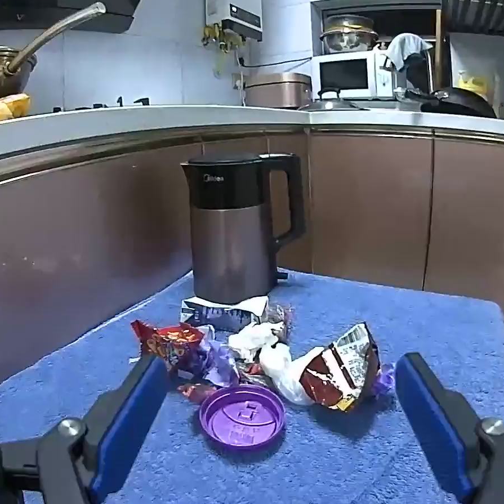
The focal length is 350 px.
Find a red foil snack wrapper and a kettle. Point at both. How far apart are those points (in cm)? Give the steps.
Red foil snack wrapper: at (341, 374), depth ≈ 33.6 cm
Kettle: at (235, 245), depth ≈ 55.7 cm
Difference across the image ≈ 19.7 cm
Depth difference = 55.7 - 33.6 = 22.1 cm
Straight-line distance = sqrt(difference across the image^2 + depth difference^2) = sqrt(19.7^2 + 22.1^2) = 29.6 cm
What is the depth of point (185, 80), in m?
1.336
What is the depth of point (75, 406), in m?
0.333
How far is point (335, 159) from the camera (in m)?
1.194
